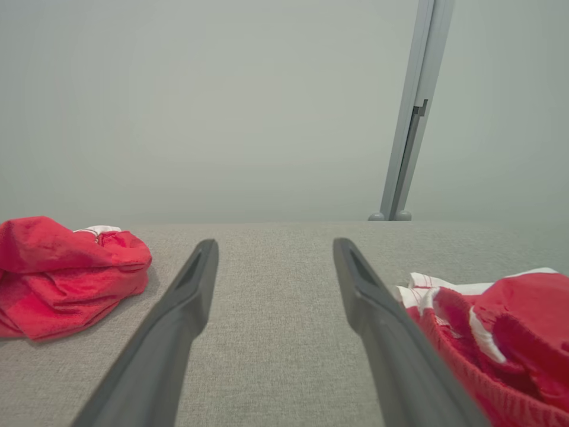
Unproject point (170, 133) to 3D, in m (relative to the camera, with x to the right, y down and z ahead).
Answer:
(-0.242, -0.171, 0.627)

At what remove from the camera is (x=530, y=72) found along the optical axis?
61.4cm

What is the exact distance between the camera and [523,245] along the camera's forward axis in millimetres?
372

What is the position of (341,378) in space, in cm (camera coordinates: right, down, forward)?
(3.9, 11.3, 19.5)

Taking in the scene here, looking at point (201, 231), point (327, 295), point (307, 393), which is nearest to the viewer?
point (307, 393)

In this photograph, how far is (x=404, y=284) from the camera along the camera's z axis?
0.285 meters

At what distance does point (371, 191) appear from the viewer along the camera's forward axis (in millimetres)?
711

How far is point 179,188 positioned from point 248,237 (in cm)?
37.7

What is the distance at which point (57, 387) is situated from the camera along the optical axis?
186mm

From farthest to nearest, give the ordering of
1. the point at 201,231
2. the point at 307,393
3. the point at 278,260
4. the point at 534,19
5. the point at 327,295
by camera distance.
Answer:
the point at 534,19
the point at 201,231
the point at 278,260
the point at 327,295
the point at 307,393

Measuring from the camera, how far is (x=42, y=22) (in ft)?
1.721

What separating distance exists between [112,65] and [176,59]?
0.126 m

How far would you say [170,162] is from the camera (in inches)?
25.71

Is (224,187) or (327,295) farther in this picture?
(224,187)

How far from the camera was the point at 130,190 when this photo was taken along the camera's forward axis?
0.674 meters

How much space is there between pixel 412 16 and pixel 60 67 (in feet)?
2.245

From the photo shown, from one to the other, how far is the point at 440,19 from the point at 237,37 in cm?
39.5

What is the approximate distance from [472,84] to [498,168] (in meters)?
0.219

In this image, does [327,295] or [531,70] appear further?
[531,70]

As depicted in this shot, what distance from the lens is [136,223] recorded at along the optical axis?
711mm

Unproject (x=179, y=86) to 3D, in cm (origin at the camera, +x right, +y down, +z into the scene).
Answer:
(-20.8, -25.4, 59.0)

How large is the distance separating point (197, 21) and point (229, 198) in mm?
357

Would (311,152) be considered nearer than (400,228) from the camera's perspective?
No
